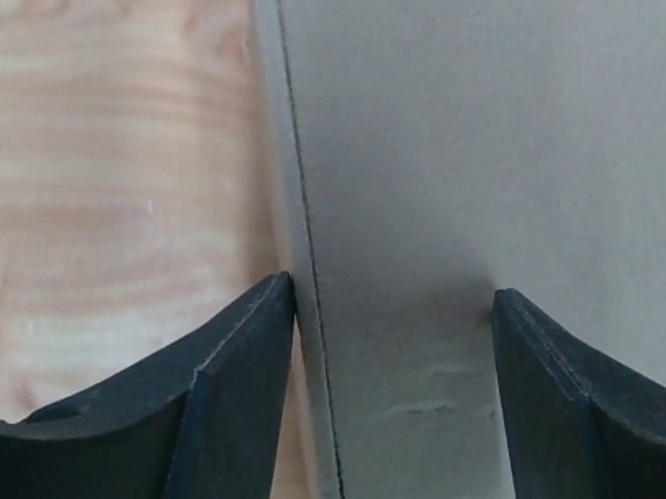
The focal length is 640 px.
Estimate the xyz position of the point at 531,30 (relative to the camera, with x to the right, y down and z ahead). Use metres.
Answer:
(0.049, -0.054, 0.152)

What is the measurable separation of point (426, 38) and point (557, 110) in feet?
0.123

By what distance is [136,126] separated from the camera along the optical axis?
21.0cm

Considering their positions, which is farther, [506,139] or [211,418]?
[506,139]

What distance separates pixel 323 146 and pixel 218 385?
7.1 cm

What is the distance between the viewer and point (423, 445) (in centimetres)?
15.5

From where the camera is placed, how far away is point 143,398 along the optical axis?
8.4cm

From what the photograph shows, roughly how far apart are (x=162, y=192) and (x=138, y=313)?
39mm

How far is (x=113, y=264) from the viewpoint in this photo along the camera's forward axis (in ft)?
0.685

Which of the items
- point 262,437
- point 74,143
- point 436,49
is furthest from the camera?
point 74,143

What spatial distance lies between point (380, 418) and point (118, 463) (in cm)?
9.9

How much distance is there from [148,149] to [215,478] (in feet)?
0.468

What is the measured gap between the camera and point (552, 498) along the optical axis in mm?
89

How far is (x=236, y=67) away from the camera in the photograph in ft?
0.697

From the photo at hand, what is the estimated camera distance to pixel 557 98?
6.03 inches

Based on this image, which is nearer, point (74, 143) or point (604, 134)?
point (604, 134)

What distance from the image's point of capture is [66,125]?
208 millimetres

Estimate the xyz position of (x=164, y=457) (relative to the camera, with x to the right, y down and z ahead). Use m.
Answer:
(-0.018, 0.022, 0.071)

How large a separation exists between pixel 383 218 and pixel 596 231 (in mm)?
55

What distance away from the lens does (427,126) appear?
0.149m

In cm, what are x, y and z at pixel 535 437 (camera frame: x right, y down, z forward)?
(3.2, 3.0, 9.9)

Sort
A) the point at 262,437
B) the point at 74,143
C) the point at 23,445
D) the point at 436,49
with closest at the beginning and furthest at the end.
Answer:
the point at 23,445 → the point at 262,437 → the point at 436,49 → the point at 74,143

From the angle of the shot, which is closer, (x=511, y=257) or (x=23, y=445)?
(x=23, y=445)
